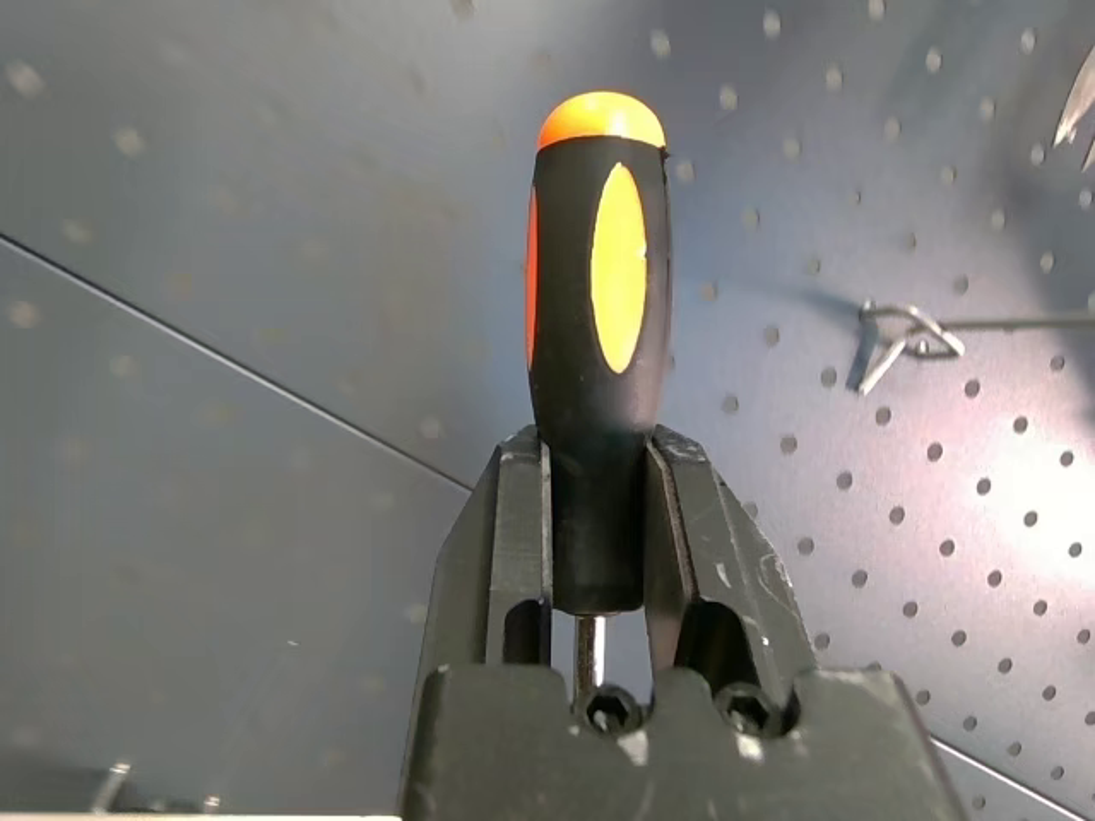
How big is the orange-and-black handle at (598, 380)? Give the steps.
Actual size ~ 8.7 cm
Opposite edges: (598, 93), (598, 613)
Apparent size = 613 - 93 = 520 px
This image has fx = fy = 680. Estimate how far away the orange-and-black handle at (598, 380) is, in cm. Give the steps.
Distance from the camera = focal length * actual size / apparent size = 680 * 8.7 / 520 = 11.4 cm
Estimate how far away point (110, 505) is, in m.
0.170
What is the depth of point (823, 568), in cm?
22.0
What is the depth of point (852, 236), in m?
0.207
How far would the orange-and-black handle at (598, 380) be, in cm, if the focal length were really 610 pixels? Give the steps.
Distance from the camera = focal length * actual size / apparent size = 610 * 8.7 / 520 = 10.2 cm
